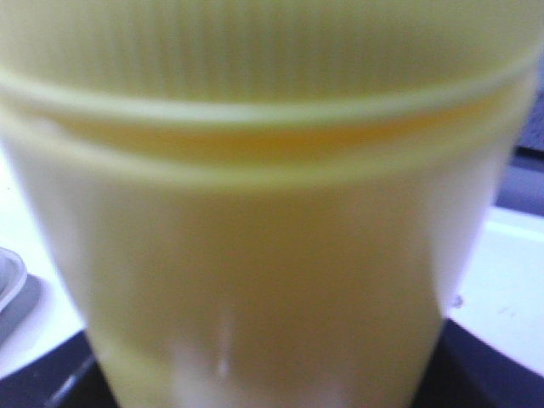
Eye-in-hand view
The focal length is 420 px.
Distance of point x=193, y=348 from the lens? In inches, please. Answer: About 3in.
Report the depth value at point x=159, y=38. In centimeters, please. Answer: Close to 8cm.
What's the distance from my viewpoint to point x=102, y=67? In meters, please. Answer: Maybe 0.15m.
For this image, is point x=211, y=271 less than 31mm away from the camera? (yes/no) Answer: no
